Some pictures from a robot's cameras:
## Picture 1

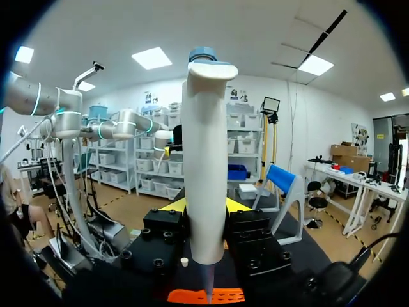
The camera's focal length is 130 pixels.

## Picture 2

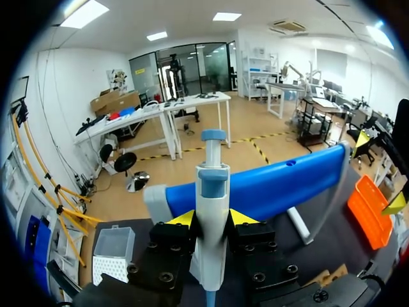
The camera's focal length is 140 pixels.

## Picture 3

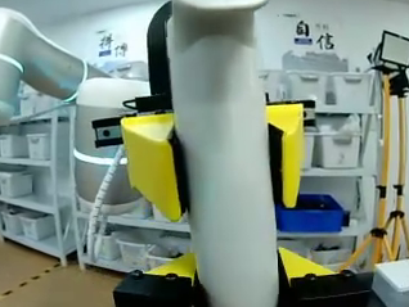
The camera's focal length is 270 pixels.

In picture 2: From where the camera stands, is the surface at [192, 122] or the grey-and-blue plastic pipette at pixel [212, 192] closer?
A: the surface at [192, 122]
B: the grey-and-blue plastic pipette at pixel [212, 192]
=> B
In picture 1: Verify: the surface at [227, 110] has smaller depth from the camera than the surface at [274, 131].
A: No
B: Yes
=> A
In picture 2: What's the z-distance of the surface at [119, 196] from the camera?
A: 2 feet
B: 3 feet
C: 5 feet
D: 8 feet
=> C
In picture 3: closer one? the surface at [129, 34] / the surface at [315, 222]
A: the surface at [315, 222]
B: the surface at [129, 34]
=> A
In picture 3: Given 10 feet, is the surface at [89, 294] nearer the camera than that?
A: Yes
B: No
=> A
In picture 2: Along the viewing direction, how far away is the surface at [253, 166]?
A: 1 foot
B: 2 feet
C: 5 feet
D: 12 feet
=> C
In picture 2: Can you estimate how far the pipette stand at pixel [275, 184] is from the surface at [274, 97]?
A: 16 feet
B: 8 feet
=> A
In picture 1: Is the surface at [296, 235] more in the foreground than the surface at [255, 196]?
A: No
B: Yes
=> B
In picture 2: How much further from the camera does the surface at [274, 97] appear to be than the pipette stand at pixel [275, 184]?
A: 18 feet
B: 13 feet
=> B
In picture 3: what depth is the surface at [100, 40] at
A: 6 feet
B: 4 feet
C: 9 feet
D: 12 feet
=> C
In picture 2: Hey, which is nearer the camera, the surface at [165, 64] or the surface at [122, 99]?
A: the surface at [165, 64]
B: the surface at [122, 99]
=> B
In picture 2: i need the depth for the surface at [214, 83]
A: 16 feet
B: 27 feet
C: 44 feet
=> A
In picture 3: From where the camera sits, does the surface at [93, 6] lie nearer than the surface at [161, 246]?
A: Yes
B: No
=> B
